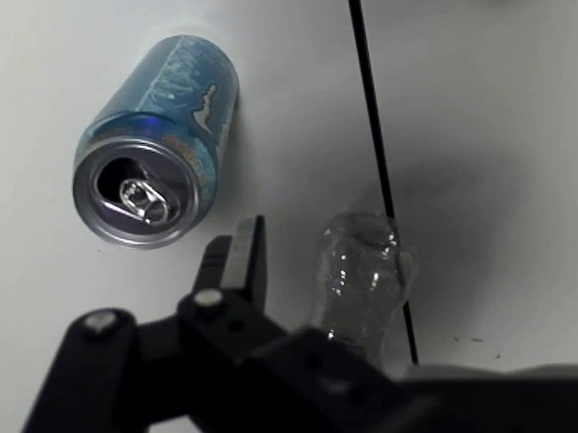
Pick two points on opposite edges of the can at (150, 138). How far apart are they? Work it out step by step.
Actual size ~ 5.9 cm
Endpoints: (90, 125), (222, 154)
Apparent size = sqrt((222 - 90)**2 + (154 - 125)**2) = 135 px
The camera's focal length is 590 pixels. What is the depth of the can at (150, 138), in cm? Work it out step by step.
Depth = focal length * actual size / apparent size = 590 * 5.9 / 135 = 25.8 cm
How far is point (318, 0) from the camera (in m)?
0.387
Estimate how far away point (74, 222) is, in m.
0.449
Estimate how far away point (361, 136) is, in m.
0.428
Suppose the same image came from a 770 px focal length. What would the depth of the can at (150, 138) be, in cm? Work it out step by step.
Depth = focal length * actual size / apparent size = 770 * 5.9 / 135 = 33.7 cm
